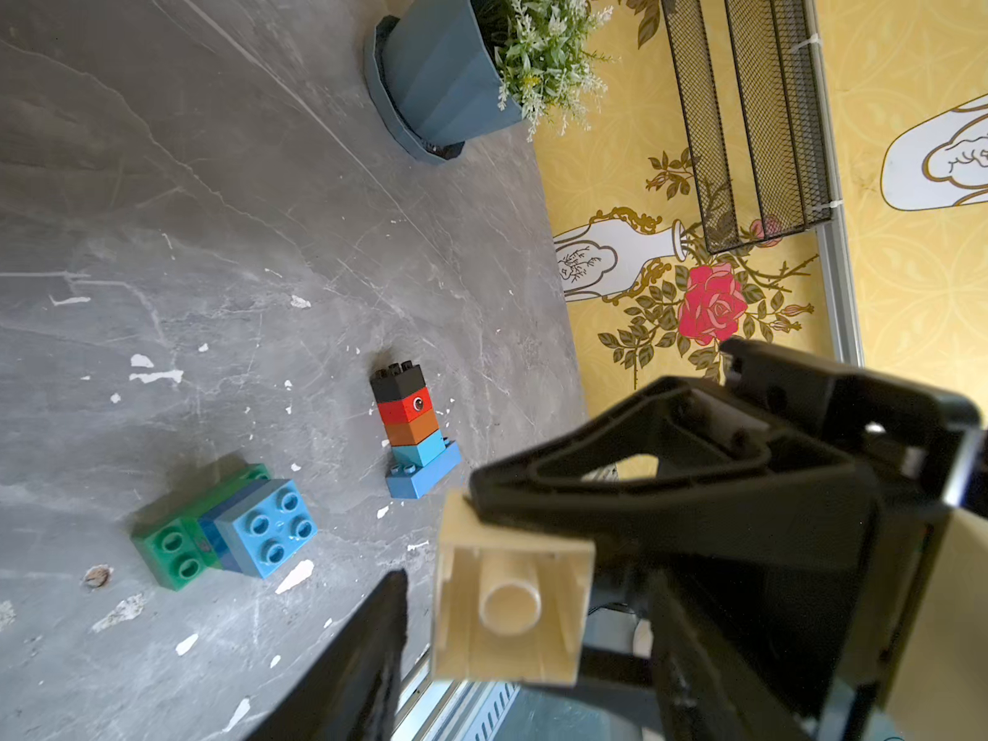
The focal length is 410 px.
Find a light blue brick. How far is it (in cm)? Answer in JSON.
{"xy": [418, 454], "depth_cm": 35.0}
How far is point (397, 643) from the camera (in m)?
0.087
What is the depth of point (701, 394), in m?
0.128
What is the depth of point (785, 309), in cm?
65.5
